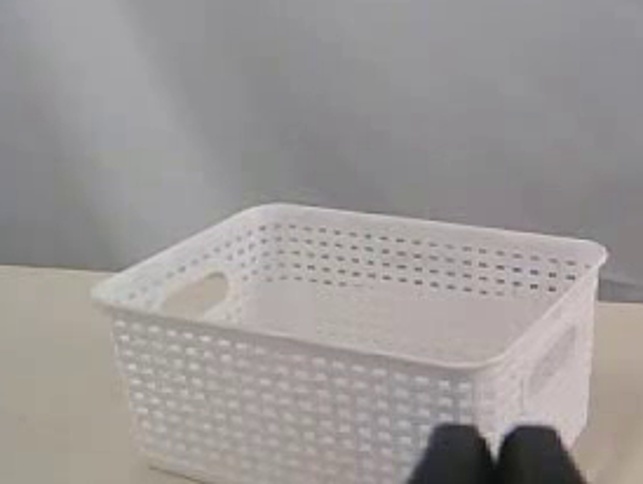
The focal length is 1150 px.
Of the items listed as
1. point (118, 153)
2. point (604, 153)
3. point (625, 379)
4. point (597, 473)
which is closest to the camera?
point (597, 473)

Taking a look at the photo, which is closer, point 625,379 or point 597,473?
point 597,473

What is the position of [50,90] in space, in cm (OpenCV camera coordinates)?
(-24.6, -14.0, 110.5)

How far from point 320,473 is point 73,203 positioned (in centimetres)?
67.9

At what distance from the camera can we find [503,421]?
18.68 inches

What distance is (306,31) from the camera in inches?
38.57

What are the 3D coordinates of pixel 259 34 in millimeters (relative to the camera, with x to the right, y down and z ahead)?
(-52, -177, 998)

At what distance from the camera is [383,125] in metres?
0.985

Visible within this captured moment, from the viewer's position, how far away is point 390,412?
480 millimetres

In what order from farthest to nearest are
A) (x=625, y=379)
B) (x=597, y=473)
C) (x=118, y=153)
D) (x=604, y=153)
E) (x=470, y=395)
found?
(x=118, y=153), (x=604, y=153), (x=625, y=379), (x=597, y=473), (x=470, y=395)

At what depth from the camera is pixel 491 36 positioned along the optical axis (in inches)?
36.25

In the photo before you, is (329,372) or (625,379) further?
(625,379)

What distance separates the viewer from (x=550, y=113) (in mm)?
927

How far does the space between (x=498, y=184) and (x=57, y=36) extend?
0.423 metres

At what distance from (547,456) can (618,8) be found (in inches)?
32.33

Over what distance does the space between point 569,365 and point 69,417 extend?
0.900 ft

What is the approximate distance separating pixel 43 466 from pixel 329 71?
48.6cm

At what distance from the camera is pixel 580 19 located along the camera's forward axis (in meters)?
0.889

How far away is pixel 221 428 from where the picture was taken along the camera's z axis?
0.542 metres

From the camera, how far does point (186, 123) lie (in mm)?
1059

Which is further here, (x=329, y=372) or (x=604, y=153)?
(x=604, y=153)

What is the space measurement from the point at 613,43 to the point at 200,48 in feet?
1.181

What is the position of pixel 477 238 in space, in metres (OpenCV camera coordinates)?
(0.084, -0.002, 0.622)
